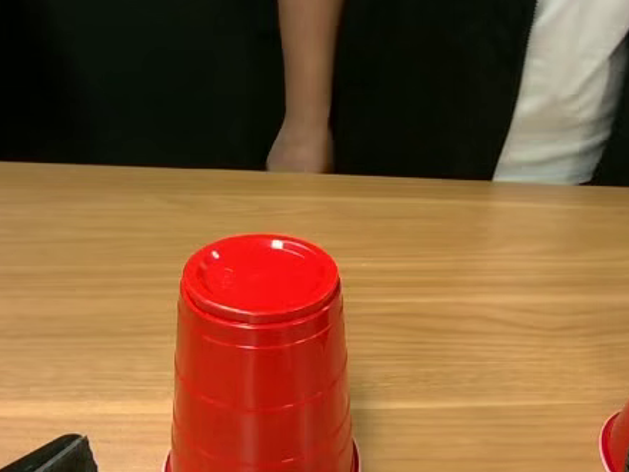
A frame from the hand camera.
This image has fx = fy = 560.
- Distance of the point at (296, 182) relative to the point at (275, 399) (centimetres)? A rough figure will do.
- About 41 centimetres.
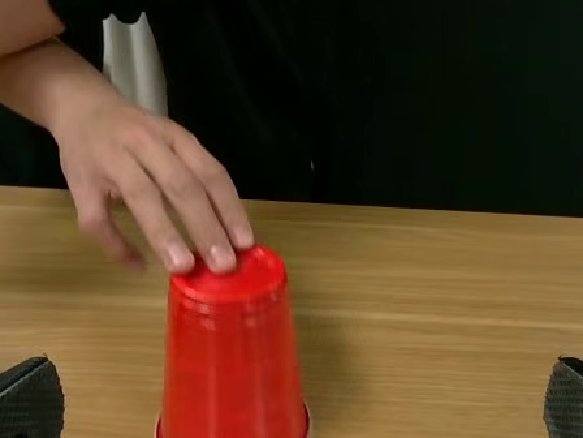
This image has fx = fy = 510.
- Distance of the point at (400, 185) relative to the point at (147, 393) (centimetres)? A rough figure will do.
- About 54 centimetres.
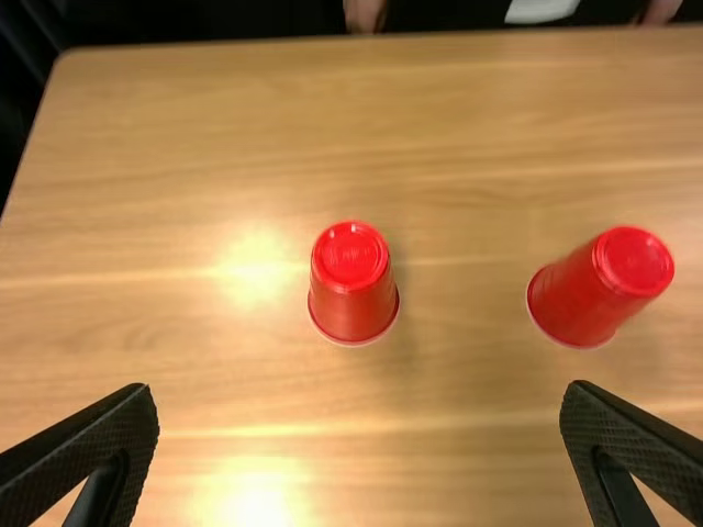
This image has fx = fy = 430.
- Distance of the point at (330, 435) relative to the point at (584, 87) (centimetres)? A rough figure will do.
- About 54 centimetres.
